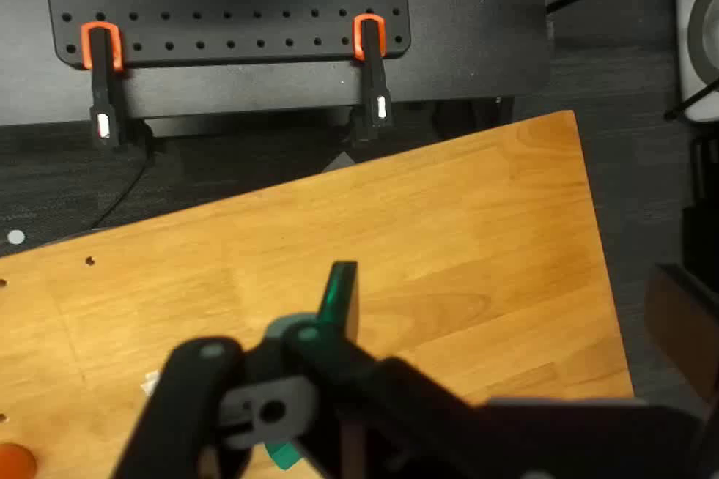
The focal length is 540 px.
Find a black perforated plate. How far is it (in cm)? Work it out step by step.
Location: (207, 9)
Edges: (50, 10), (407, 3)
Size in pixels = √((407 - 50)² + (10 - 3)²) = 357 px
Real size ≈ 30.3 cm
Distance = focal length · real size / size in pixels = 540 · 30.3 / 357 = 45.8 cm
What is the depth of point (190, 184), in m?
1.22
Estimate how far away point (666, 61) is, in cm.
154.5
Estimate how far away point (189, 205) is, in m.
1.22
